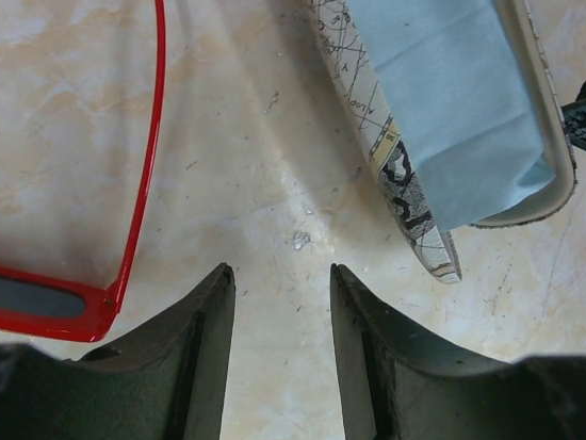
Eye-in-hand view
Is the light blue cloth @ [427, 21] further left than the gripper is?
Nope
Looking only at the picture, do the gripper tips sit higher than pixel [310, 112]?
Nope.
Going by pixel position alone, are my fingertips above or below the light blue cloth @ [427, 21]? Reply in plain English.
The fingertips appear below the light blue cloth @ [427, 21] in the picture.
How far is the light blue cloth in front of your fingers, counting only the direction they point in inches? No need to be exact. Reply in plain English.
4 inches along the approach axis.
